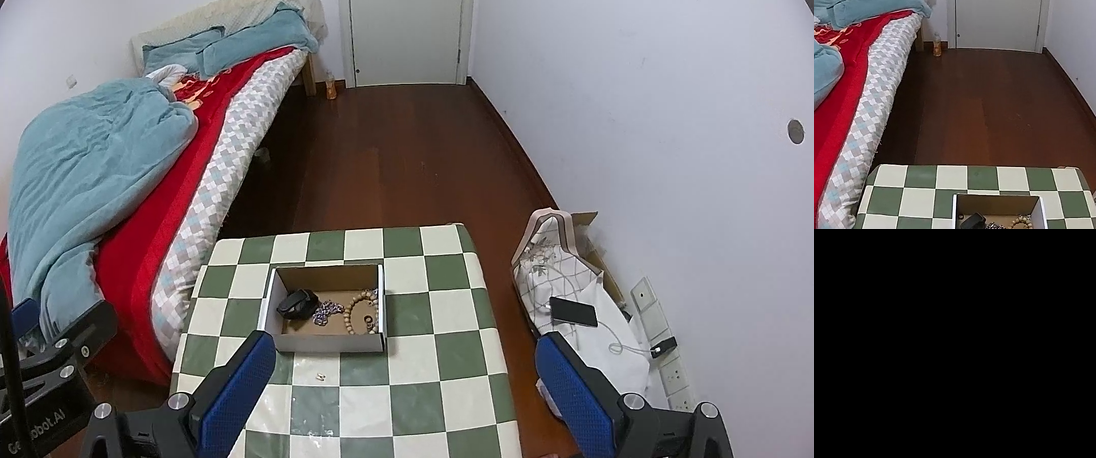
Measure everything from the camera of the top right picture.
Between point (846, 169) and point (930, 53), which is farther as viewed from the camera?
point (930, 53)

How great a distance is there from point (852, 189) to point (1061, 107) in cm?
153.0

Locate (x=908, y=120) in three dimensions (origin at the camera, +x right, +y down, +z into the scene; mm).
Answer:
(-283, 33, 1515)

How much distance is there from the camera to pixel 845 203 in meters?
0.54

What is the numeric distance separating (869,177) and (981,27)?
2.06m

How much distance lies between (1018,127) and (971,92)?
46.4 centimetres

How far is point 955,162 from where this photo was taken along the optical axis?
4.078 feet

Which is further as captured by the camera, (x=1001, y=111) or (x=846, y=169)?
(x=1001, y=111)

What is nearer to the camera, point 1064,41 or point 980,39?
point 1064,41

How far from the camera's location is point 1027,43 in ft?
7.92

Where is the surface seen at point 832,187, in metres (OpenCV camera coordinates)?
(-0.295, 0.168, 0.537)

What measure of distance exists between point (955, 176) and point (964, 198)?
12.5cm

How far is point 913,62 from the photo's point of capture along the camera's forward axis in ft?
7.17

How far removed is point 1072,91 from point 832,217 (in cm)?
185.8

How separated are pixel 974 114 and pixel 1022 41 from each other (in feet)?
4.07

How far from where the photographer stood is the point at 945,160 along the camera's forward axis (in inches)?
49.39

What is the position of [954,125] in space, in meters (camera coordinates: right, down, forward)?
(-0.005, 0.064, 1.482)

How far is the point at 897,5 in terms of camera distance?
5.897 ft

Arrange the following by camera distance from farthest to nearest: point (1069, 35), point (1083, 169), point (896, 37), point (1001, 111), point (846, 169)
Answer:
point (1069, 35)
point (1001, 111)
point (896, 37)
point (1083, 169)
point (846, 169)

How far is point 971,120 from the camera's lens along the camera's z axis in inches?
60.03

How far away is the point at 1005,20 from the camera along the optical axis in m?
2.28

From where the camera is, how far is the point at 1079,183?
59.4cm

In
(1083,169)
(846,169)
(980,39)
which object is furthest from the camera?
(980,39)
